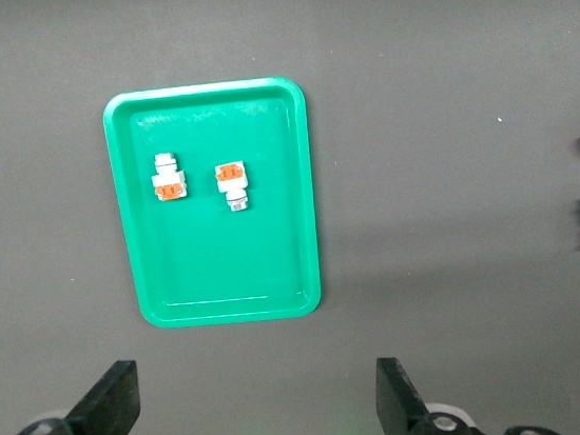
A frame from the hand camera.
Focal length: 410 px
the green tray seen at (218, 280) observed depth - 0.61 m
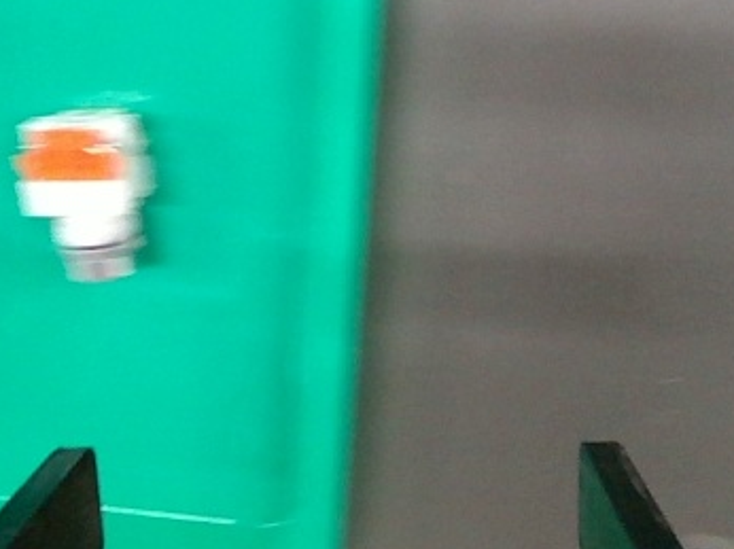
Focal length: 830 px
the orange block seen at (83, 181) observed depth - 0.31 m
